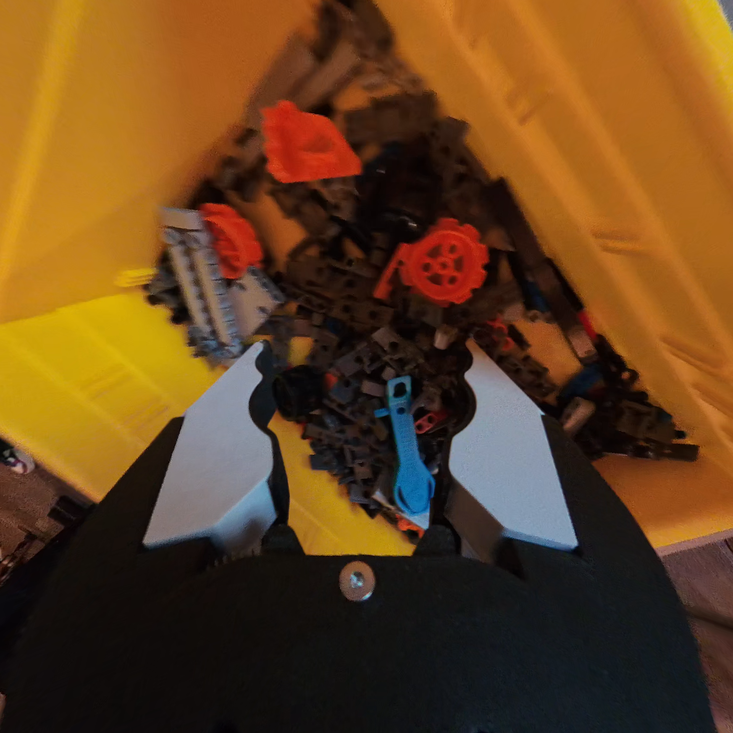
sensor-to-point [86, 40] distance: 3 inches
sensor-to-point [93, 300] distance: 7 inches
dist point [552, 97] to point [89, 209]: 6 inches
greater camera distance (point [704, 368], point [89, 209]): point [89, 209]
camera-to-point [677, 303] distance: 3 inches
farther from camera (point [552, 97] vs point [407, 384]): point [407, 384]
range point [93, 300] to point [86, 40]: 5 inches
